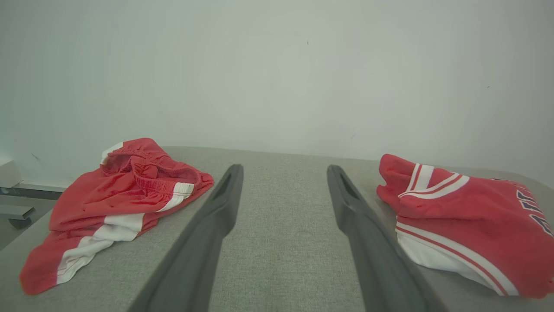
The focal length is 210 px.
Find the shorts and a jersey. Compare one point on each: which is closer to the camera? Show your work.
Shorts: at (120, 199), depth ~ 26.0 cm
Jersey: at (467, 221), depth ~ 22.8 cm
Depths: 22.8 < 26.0
Closer to the camera: jersey
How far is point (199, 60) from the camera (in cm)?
57.1
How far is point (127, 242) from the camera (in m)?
0.241
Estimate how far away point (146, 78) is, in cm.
58.5
